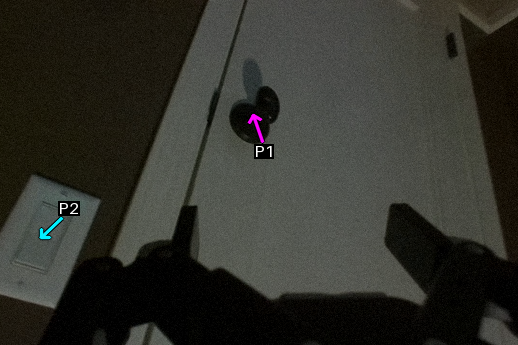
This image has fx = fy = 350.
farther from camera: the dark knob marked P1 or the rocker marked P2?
The dark knob.
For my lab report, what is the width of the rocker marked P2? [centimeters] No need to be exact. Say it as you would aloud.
Four centimetres.
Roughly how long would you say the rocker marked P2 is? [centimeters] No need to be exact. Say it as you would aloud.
Six centimetres.
